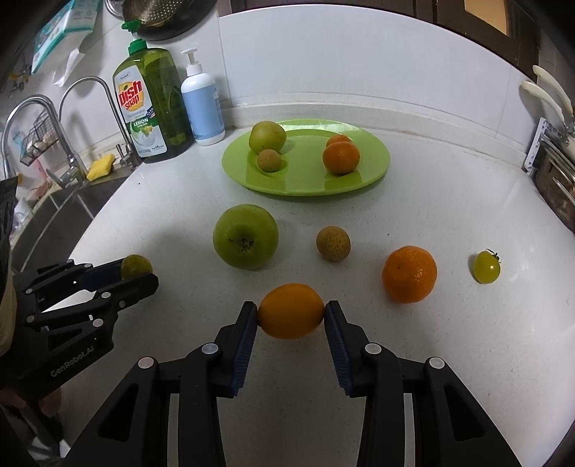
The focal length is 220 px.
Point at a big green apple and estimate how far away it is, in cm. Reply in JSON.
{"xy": [245, 236], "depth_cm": 15.1}
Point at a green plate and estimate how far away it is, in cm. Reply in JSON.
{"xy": [373, 169], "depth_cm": 23.3}
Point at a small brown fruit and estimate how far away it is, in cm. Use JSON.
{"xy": [269, 160], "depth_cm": 24.6}
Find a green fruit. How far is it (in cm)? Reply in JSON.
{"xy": [267, 136], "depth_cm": 25.9}
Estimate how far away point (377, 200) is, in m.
0.223
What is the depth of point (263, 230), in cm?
15.4
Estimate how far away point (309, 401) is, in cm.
11.3
